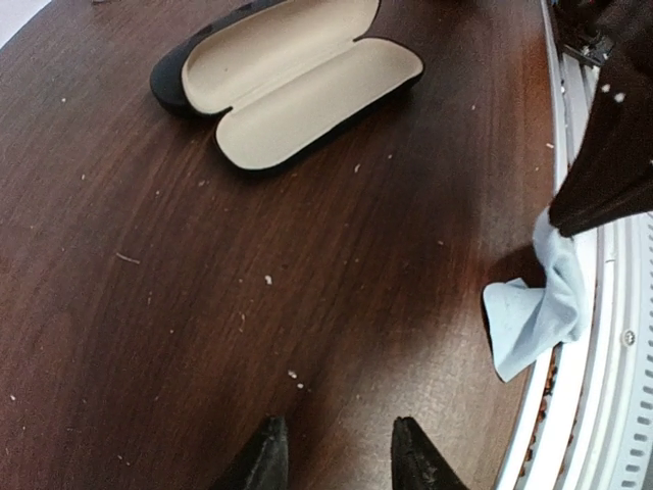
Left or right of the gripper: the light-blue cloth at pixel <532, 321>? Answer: right
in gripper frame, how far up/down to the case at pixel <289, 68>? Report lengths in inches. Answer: 4.6 up
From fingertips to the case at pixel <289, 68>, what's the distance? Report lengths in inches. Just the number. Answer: 8.3
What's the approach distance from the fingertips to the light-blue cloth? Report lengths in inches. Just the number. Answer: 3.1
